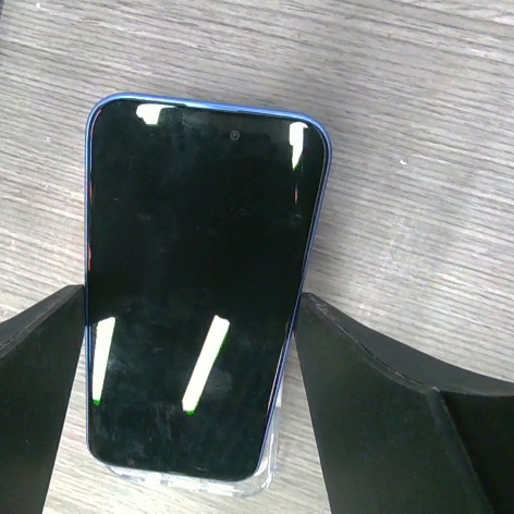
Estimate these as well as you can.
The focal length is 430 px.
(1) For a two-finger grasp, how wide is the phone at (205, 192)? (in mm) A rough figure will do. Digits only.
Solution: 71
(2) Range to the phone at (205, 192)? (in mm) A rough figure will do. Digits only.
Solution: 131
